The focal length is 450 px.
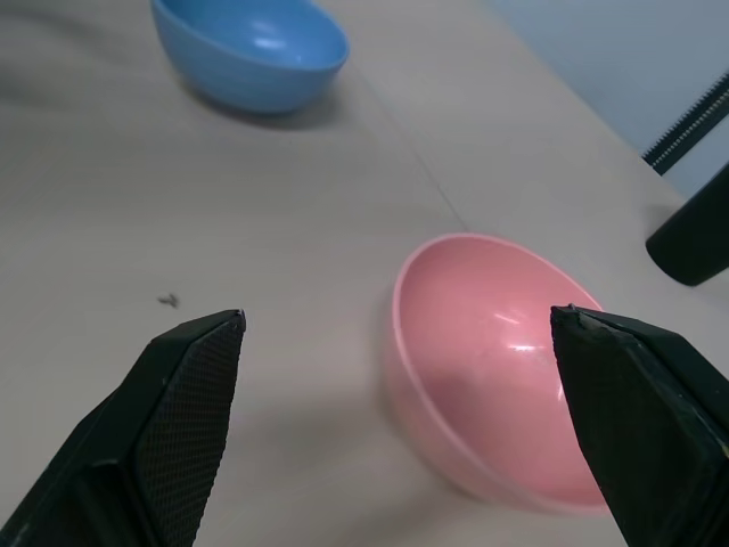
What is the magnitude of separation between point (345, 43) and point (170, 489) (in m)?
0.325

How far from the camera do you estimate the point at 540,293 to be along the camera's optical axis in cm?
25.6

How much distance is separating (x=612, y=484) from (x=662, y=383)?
24 mm

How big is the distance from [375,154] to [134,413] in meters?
0.322

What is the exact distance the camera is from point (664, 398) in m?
0.063

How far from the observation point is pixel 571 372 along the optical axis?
0.092 m

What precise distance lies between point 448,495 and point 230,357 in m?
0.156

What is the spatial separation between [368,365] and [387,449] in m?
0.044

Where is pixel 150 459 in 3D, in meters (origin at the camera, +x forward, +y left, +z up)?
(0.061, 0.028, -0.025)

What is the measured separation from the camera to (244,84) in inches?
11.10

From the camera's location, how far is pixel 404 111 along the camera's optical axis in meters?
0.425

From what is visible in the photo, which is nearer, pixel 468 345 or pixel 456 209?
pixel 468 345

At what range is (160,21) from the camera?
0.266 meters

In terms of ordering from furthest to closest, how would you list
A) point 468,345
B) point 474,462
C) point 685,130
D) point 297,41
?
point 685,130
point 297,41
point 468,345
point 474,462

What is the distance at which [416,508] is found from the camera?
0.197 metres

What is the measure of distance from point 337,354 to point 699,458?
0.184 m

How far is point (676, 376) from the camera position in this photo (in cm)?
6.5

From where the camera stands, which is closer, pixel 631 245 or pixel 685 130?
pixel 631 245

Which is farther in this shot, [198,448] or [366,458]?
[366,458]

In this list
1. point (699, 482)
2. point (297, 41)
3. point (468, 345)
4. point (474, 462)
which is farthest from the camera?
point (297, 41)

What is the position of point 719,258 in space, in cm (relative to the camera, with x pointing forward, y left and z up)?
(36.8, -30.0, 1.3)

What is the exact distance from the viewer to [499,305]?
0.260 metres

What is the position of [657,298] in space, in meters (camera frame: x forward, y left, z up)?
(0.392, -0.264, -0.022)
